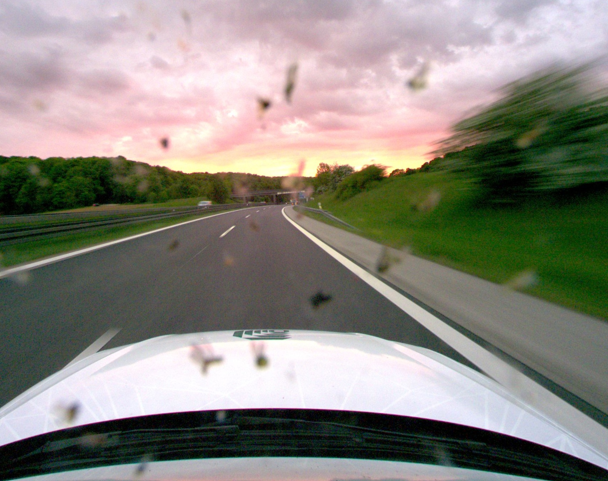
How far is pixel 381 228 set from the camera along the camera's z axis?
16.5 m

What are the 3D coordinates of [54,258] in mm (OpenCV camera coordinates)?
(-6883, 518, 8695)

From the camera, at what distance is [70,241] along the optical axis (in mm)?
11551

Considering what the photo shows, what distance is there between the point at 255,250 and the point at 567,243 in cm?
789

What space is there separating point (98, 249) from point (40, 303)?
6.14m

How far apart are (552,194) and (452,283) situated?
8459 mm

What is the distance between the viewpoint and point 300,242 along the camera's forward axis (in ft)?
41.8

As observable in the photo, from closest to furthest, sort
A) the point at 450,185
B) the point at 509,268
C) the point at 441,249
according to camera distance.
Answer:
the point at 509,268, the point at 441,249, the point at 450,185

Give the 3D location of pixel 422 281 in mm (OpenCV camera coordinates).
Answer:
(2097, 713, 6831)

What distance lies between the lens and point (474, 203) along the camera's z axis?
16202 millimetres

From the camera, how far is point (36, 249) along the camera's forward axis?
945cm

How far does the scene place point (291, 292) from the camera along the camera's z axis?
590 cm

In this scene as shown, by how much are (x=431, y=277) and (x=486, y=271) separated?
105 cm

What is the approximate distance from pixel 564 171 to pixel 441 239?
4.67m

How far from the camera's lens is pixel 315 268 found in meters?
7.91

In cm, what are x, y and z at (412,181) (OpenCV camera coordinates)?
(892, -506, 3035)

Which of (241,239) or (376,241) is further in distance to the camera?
(241,239)

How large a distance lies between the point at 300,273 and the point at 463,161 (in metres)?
9.35

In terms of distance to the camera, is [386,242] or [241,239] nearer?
[386,242]

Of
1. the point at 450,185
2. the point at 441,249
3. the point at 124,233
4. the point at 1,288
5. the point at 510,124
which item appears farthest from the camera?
the point at 450,185

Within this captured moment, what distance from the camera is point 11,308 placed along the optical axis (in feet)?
15.2

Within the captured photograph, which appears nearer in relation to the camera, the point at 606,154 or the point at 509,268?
the point at 509,268

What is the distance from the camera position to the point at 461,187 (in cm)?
1972
